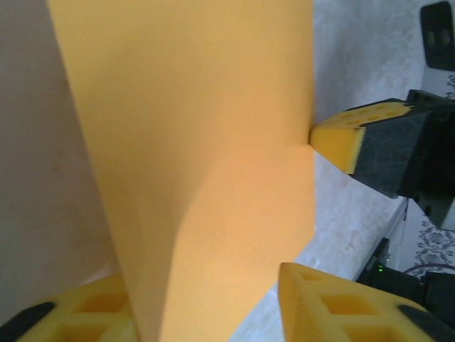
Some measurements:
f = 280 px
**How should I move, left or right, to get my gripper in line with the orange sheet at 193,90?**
Left, as far as I can tell.

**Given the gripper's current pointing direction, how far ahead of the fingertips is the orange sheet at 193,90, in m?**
Looks like 0.052 m.

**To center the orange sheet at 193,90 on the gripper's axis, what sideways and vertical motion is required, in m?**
Shift 0.014 m to the left and 0.051 m up.

